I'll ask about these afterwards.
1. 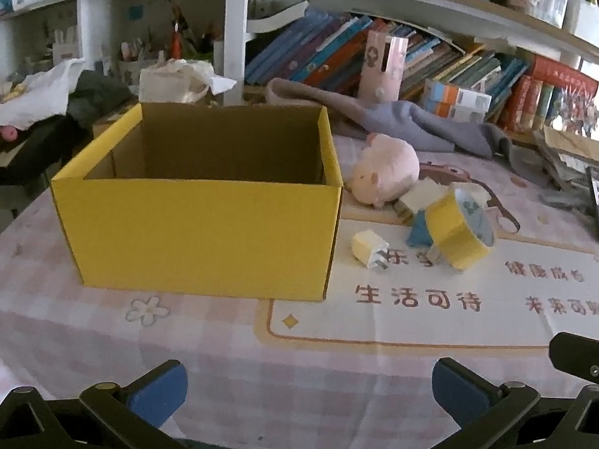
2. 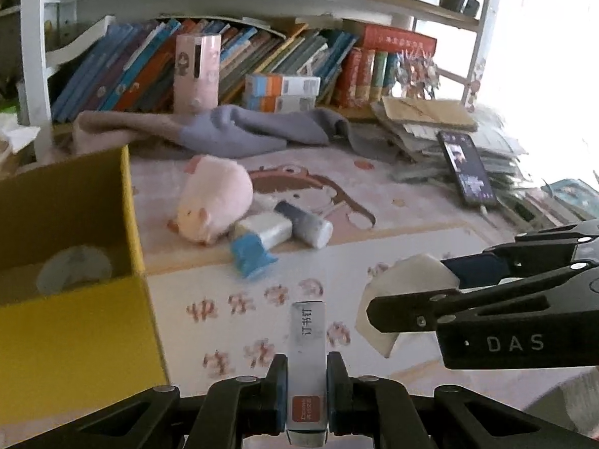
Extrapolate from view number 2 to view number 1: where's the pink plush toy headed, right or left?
Right.
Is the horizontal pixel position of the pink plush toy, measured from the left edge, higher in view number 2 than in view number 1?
No.
